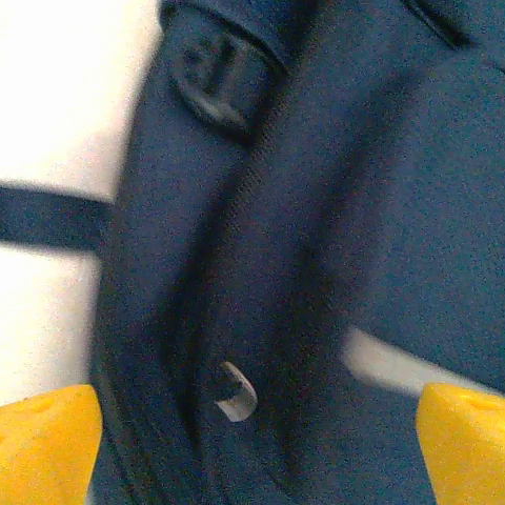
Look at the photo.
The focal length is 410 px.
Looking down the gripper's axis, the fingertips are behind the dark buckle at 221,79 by 11.0 cm.
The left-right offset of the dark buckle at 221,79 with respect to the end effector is 1.5 cm to the left.
